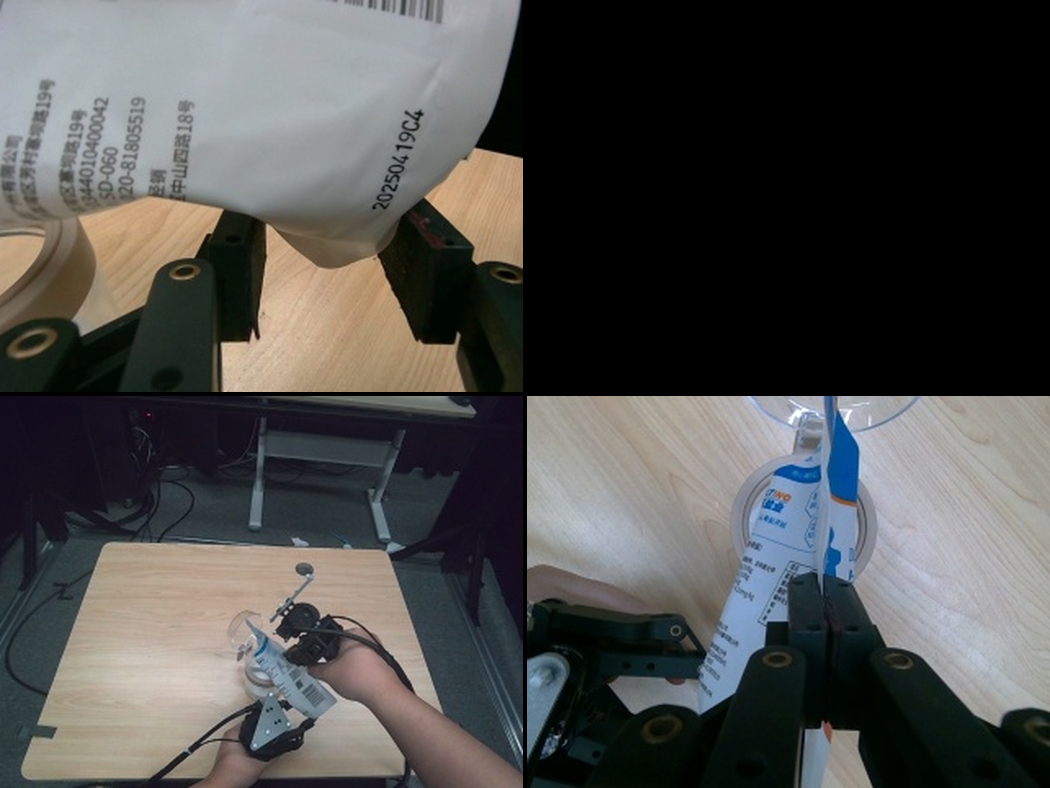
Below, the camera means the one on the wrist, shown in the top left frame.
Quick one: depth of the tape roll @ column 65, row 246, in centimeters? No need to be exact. 11cm
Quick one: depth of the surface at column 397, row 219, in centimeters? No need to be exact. 8cm
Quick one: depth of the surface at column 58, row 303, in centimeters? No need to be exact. 10cm
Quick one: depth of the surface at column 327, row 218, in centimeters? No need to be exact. 7cm
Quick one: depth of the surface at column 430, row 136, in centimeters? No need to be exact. 6cm
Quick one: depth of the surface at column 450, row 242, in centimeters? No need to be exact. 7cm
